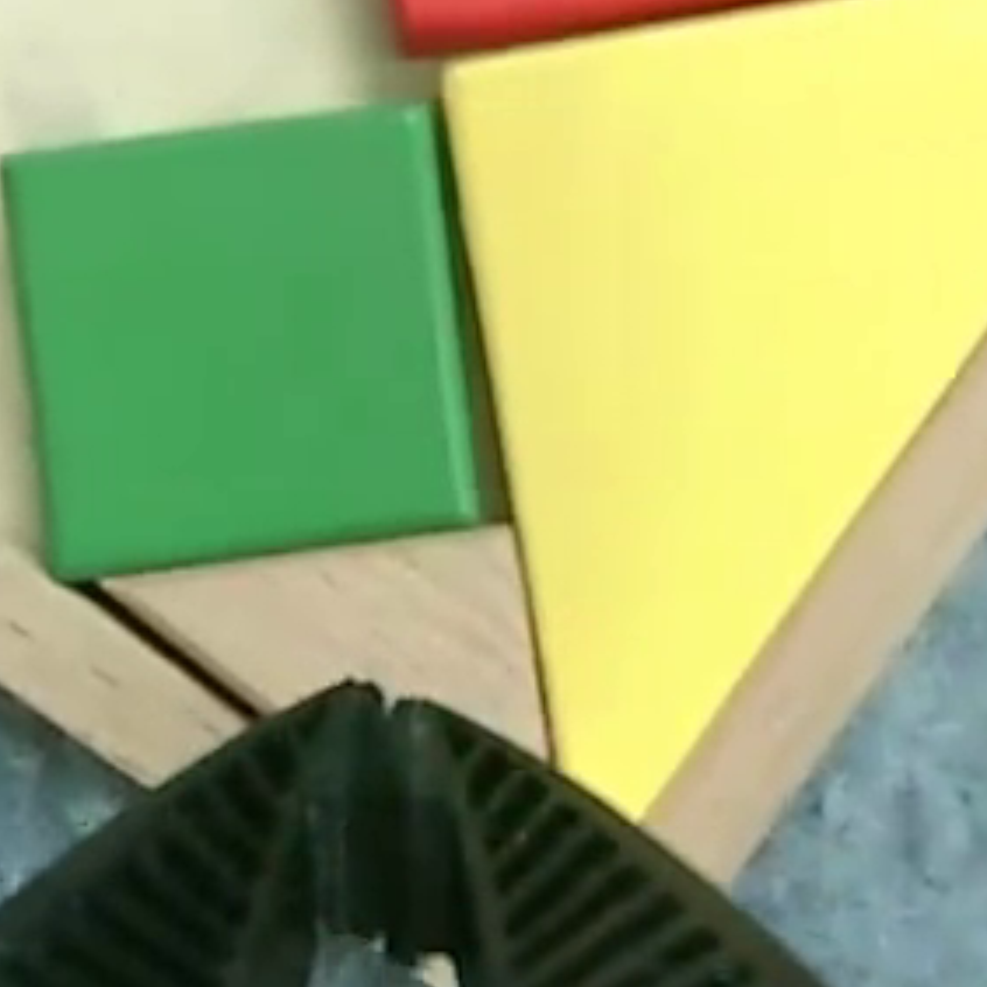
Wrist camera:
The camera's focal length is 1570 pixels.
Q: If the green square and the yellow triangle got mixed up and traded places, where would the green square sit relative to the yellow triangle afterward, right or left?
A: right
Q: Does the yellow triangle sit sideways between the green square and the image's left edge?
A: no
